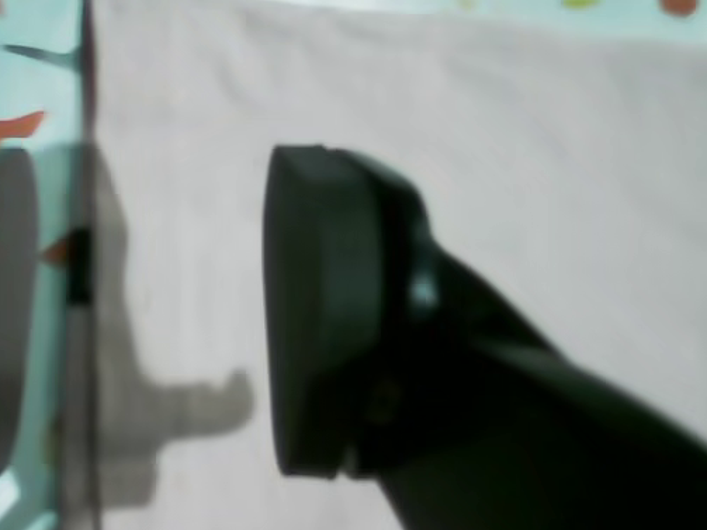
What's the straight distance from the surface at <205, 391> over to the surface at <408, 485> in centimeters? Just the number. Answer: 10.0
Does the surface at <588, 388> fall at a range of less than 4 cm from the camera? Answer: no
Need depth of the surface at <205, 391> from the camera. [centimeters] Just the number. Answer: 18.5
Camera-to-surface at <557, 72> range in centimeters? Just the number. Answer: 23.8
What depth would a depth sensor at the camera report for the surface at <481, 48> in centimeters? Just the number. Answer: 23.2
